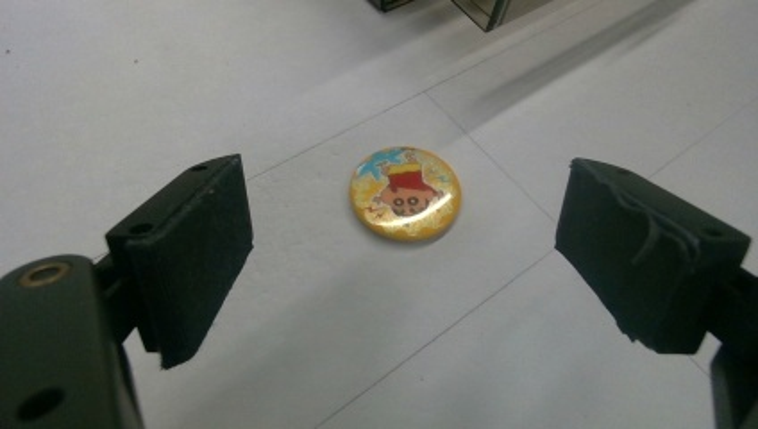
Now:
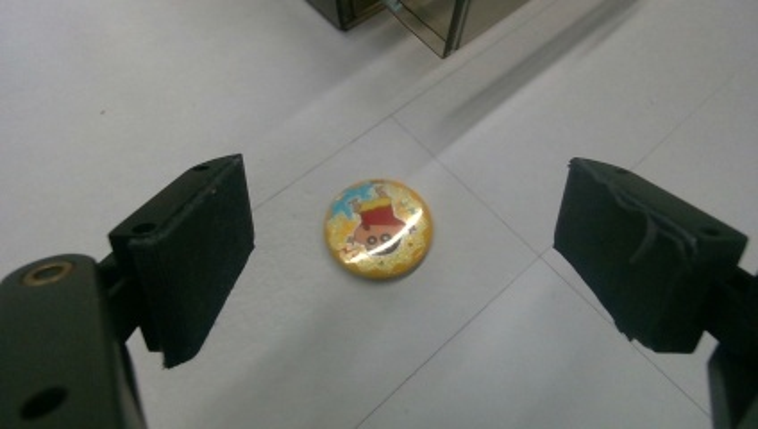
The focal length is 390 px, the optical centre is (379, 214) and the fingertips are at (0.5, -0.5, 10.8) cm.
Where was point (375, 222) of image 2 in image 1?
[403, 185]
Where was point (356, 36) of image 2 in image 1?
[395, 18]
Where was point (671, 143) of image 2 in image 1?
[707, 144]
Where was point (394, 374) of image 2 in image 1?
[411, 339]
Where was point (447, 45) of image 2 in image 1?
[491, 20]
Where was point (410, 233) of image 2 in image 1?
[438, 199]
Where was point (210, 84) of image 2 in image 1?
[245, 47]
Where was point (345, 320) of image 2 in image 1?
[364, 280]
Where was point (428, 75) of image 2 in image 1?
[463, 59]
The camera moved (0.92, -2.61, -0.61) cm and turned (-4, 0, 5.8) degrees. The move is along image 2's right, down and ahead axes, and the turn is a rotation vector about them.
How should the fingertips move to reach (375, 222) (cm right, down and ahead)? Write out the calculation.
In image 1: (403, 185)
Lens distortion: small
With the camera's turn undone = (403, 185) rotated by (4, 0, -5.8) degrees = (399, 155)
Disparity in y = 155 - 222 = -67 px
Pixels from centre = 155 - 214 = -59 px
Depth = (focal length × move down - pixels from centre × move ahead) / disparity = (390 × (-2.61) - (-59) × (-0.61)) / (-67) = (-1017.9 - 35.99) / (-67) = -1053.89 / (-67) = 15.7 cm
Right of the camera = (x - centre x) × depth / focal length = (375 - 379) × 15.7 / 390 = -0.2 cm
Down from the camera = (y - centre y) × depth / focal length = (222 - 214) × 15.7 / 390 = 0.3 cm
From the fingertips = (right, down, depth) - fingertips = (-0.2, 0.3, 15.7) - (0.5, -0.5, 10.8) = (-0.7, 0.8, 4.9) cm
Between the fingers? no
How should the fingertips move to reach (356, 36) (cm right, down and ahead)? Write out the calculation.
In image 1: (395, 18)
Lens distortion: small
With the camera's turn undone = (395, 18) rotated by (4, 0, -5.8) degrees = (374, -18)
Disparity in y = -18 - 36 = -54 px
Pixels from centre = -18 - 214 = -232 px
Depth = (focal length × move down - pixels from centre × move ahead) / disparity = (390 × (-2.61) - (-232) × (-0.61)) / (-54) = (-1017.9 - 141.52) / (-54) = -1159.42 / (-54) = 21.5 cm
Right of the camera = (x - centre x) × depth / focal length = (356 - 379) × 21.5 / 390 = -1.3 cm
Down from the camera = (y - centre y) × depth / focal length = (36 - 214) × 21.5 / 390 = -9.8 cm
From the fingertips = (right, down, depth) - fingertips = (-1.3, -9.8, 21.5) - (0.5, -0.5, 10.8) = (-1.8, -9.3, 10.7) cm
Between the fingers? no
